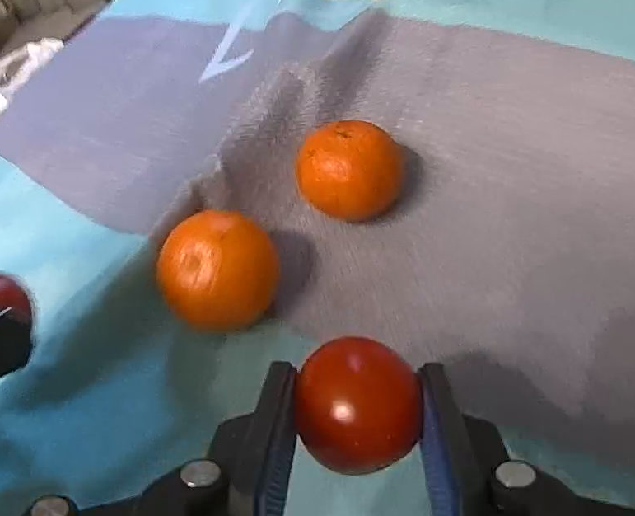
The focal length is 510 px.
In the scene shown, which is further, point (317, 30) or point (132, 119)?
point (132, 119)

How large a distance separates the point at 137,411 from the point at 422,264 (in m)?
0.123

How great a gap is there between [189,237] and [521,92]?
0.152m

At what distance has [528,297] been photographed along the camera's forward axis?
16.7 cm

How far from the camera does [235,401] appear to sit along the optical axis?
180 millimetres

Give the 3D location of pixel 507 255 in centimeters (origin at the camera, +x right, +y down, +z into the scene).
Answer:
(7.0, -0.1, 17.7)

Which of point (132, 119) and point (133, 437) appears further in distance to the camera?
point (132, 119)

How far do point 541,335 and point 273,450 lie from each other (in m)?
0.110

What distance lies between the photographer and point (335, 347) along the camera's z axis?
0.374 feet

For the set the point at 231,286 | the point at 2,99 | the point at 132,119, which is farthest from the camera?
the point at 2,99

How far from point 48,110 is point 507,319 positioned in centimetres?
36.7

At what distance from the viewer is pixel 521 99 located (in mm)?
200

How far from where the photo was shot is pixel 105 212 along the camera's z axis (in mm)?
260

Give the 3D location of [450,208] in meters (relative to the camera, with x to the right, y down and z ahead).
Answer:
(0.053, -0.020, 0.196)

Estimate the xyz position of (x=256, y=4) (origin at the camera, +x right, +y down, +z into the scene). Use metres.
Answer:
(-0.047, -0.184, 0.335)

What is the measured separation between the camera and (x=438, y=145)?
0.691 feet

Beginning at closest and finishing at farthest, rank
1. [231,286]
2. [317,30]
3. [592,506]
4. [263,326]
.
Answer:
[592,506], [231,286], [263,326], [317,30]

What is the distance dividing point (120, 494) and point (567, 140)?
0.218 m

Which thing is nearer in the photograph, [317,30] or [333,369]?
[333,369]

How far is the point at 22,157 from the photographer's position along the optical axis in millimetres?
324

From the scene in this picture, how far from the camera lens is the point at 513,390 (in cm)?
15.3

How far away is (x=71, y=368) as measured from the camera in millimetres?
182
